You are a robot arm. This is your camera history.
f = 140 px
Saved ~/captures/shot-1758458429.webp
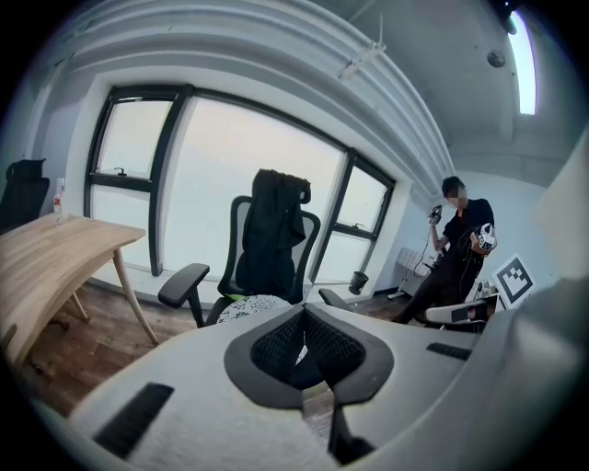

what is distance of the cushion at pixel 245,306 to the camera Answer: Maybe 61 centimetres.
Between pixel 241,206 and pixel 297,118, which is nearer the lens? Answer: Pixel 241,206 is closer to the camera.
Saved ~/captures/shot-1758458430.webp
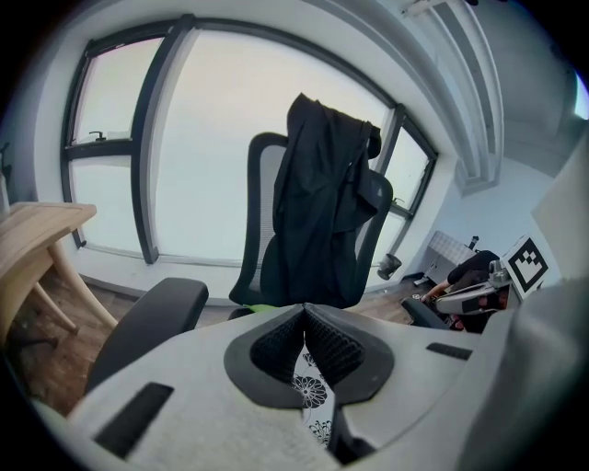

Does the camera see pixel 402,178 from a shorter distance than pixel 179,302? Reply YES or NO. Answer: NO
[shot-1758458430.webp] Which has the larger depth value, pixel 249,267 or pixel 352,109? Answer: Pixel 352,109 is farther.
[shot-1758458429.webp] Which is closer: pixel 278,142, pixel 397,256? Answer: Pretty sure it's pixel 278,142.
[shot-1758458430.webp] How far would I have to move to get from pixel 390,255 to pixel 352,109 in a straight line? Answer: Looks like 153 centimetres.
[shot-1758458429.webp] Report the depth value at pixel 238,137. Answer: Estimated at 99 centimetres.
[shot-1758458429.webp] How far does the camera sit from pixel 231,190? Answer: Close to 110 centimetres.
